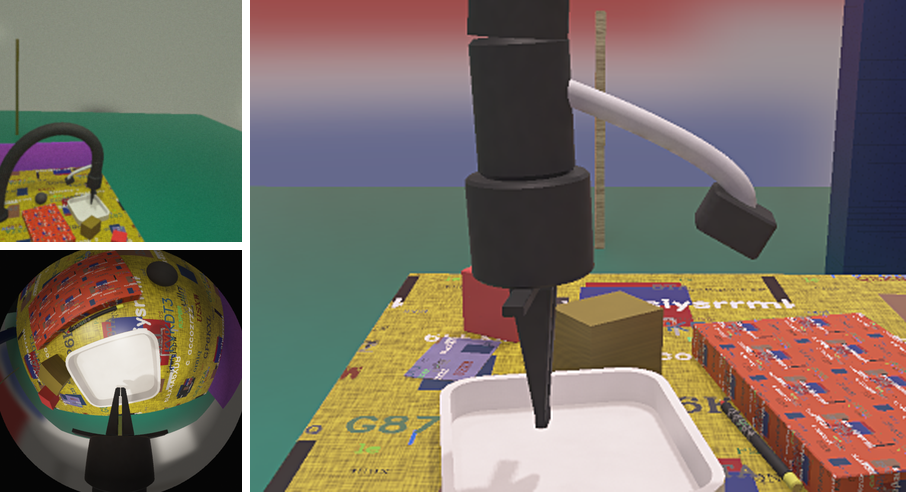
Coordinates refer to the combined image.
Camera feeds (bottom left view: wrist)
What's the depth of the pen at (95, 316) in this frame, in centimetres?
Its depth is about 11.0 centimetres.
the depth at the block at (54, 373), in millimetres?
That's 118 millimetres.
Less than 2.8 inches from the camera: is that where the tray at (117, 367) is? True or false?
False
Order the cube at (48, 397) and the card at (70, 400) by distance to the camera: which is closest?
Going with the cube.
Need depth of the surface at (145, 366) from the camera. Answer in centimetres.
Roughly 16.0 centimetres.
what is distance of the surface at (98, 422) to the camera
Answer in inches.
Approximately 66.3 inches.
